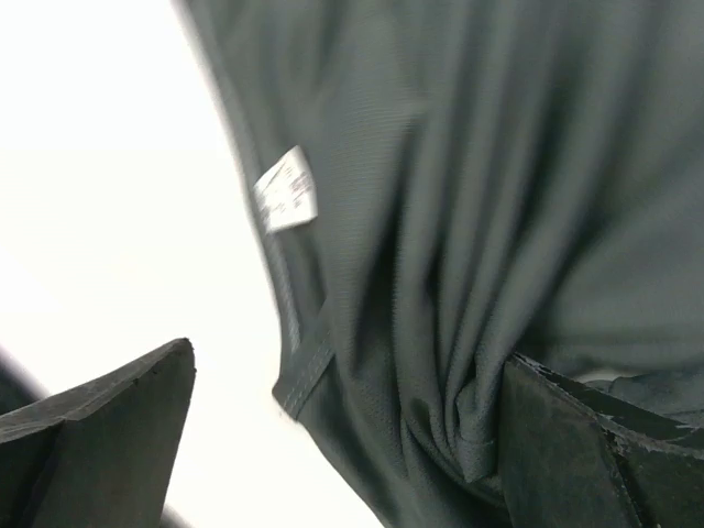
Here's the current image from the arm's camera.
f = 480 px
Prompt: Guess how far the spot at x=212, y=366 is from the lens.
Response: 220mm

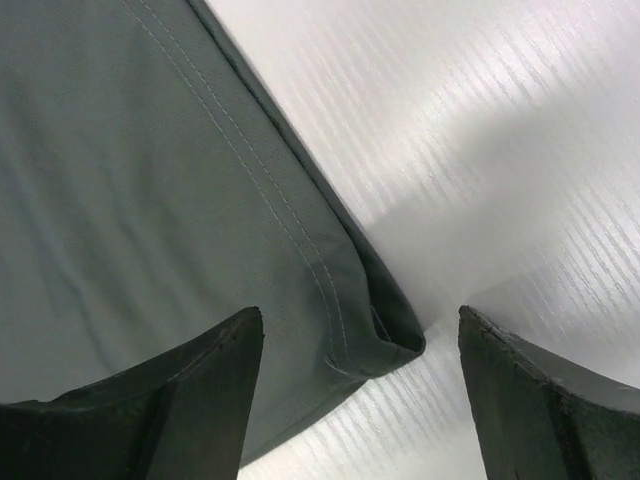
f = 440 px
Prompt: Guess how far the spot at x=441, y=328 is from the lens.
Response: 149mm

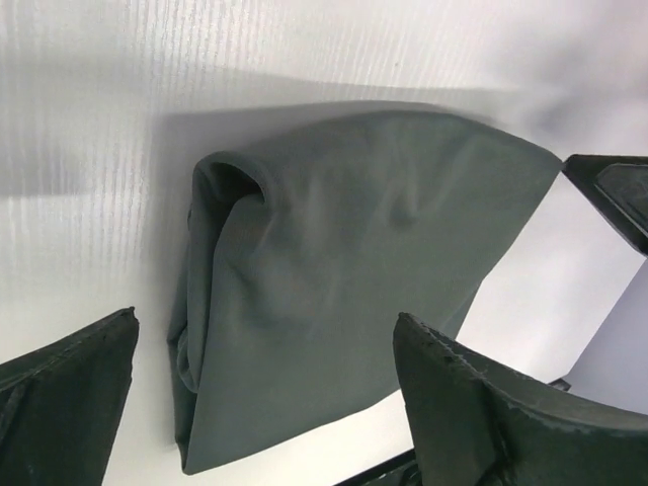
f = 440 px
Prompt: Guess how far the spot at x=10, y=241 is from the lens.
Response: 158mm

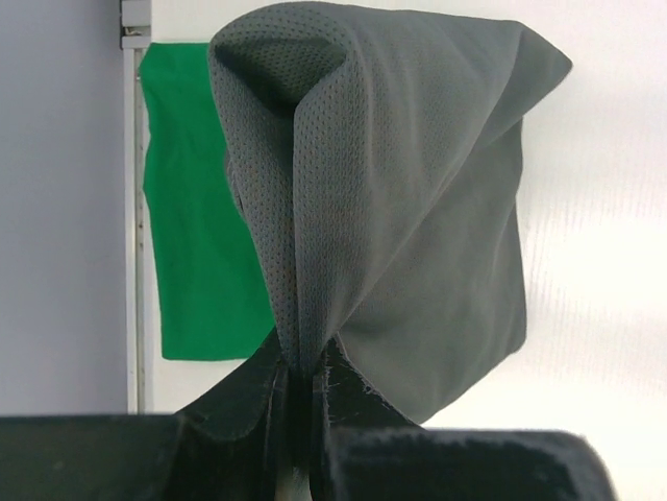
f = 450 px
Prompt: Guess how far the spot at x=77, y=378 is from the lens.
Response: 387mm

